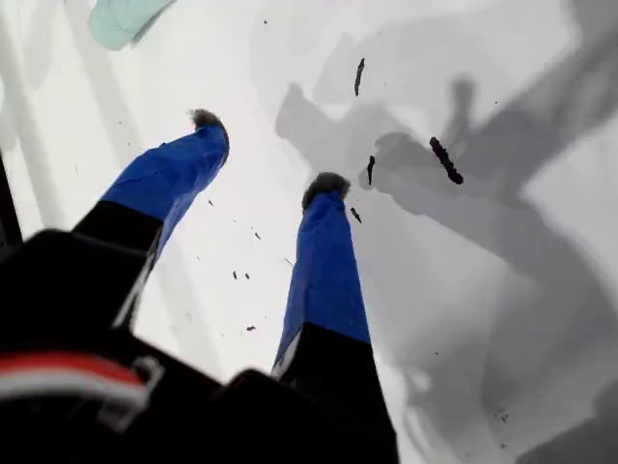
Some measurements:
Q1. What's the z-distance of the spot at 558,85 from the camera? Use a full sentence.
A1. From the lens, the spot at 558,85 is about 12.4 cm away.

Q2. Am I right that the spot at 377,341 is closer to the camera than the spot at 102,79, or not?
A2. yes

Q3. Tell me which of the spot at 191,286 and the spot at 493,367 sits nearer to the lens. Use a full sentence.
A3. Comparing how far the spot at 191,286 and the spot at 493,367 are from the camera, the nearer is the spot at 493,367.

Q4. If I drew a straight line from the spot at 191,286 to the spot at 66,122, how long would it be? Use a full sentence.
A4. Going straight from the spot at 191,286 to the spot at 66,122 covers 13.6 cm.

Q5. Estimate the distance from the camera to the spot at 454,210. Use a full sentence.
A5. Looking through the camera, the spot at 454,210 is about 15.2 cm away.

Q6. From this vantage point, how far off is the spot at 66,122? Use a full sentence.
A6. The camera is separated from the spot at 66,122 by 30.1 cm.

Q7. Estimate the real-world distance between the spot at 102,79 and the spot at 377,341. Use a full sentence.
A7. The direct distance between the spot at 102,79 and the spot at 377,341 works out to 20.0 cm.

Q8. What distance separates the spot at 558,85 from the spot at 454,210? Use a full sentence.
A8. The actual distance between the spot at 558,85 and the spot at 454,210 is close to 4.6 cm.

